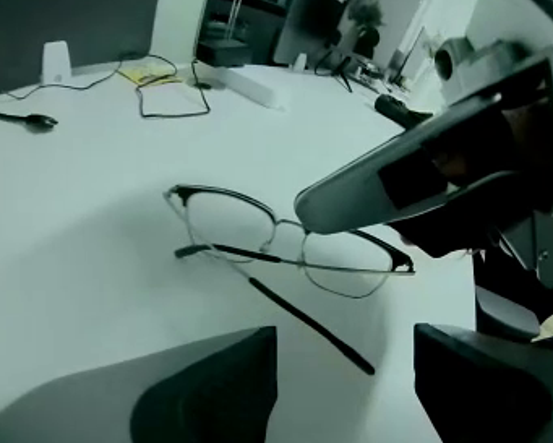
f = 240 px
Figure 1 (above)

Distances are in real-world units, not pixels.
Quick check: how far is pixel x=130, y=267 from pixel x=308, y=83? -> 0.662 meters
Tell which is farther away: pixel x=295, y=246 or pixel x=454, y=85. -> pixel x=295, y=246
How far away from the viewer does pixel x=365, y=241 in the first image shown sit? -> 0.224 meters
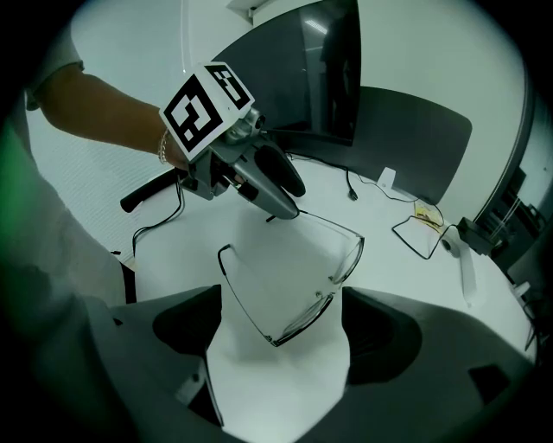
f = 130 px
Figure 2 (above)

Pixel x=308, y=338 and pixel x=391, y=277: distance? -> 0.139 meters
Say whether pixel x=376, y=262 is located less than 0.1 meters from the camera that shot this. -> nope
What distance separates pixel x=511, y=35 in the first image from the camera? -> 0.062 meters
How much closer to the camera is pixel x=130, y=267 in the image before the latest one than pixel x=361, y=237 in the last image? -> 0.043 meters
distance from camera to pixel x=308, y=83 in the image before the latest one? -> 0.635 meters
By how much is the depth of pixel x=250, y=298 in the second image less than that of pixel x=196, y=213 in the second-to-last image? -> 0.058 meters
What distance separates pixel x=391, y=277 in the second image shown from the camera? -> 0.142 meters
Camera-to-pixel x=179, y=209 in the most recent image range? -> 0.287 meters
